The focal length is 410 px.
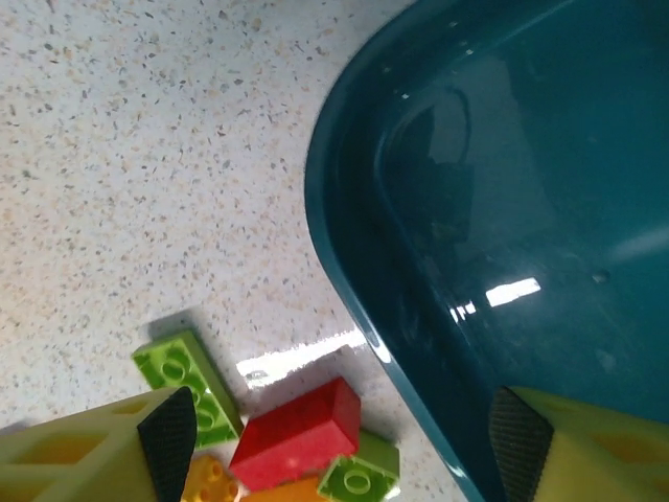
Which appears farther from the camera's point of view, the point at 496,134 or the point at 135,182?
the point at 135,182

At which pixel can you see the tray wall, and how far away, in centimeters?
[345,261], 12.0 centimeters

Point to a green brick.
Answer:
[188,382]

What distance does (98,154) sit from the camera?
183 millimetres

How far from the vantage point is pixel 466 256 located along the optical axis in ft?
0.57

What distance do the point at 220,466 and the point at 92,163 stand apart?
17.5 centimetres

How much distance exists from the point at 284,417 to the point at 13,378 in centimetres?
16.6

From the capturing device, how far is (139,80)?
17.0 centimetres

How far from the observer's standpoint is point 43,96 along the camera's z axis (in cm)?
17.7

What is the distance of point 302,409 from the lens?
7.96 inches

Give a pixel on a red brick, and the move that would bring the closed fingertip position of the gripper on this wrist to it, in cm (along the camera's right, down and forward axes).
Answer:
(298,434), offset (-1.9, 4.8, 9.4)

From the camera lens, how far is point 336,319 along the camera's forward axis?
19.7cm

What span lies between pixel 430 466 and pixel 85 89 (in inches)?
9.81

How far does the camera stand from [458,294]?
0.586ft

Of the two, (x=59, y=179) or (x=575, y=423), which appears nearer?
(x=575, y=423)

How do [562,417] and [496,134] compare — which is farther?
[496,134]

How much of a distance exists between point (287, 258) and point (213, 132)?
0.209ft

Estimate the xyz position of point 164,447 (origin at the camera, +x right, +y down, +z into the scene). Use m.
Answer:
(-0.033, 0.037, 0.078)

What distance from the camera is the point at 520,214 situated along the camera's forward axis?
6.54 inches

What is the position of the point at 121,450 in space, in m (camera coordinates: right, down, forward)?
(-0.034, 0.031, 0.064)
